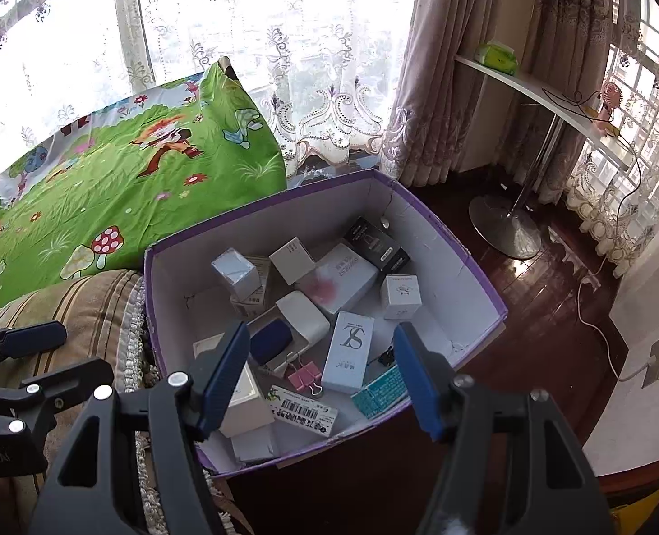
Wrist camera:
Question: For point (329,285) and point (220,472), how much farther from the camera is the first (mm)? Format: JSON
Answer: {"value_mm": 180}

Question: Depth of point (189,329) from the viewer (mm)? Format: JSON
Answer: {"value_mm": 298}

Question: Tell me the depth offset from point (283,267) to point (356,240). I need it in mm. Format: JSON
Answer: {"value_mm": 60}

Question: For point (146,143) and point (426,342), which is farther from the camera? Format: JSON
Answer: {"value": "point (146,143)"}

